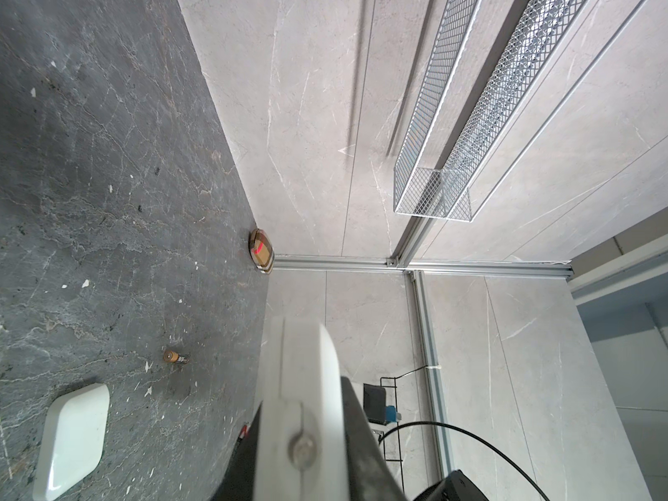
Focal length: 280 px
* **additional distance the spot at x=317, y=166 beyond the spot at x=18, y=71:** 425 mm
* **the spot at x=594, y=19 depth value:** 355 mm
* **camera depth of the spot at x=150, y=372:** 265 mm
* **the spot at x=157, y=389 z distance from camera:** 278 mm
